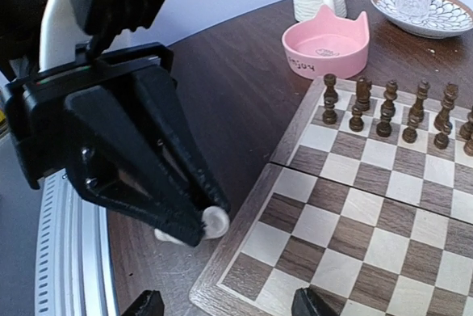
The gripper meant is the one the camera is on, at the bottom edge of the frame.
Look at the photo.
Relative to the end effector, the pawn located at 357,124 falls on the right.
Along the camera's viewing axis, the pawn located at 357,124 is twenty-four centimetres out.
Straight-line range from the fingertips to the board located at 362,216: fifteen centimetres.
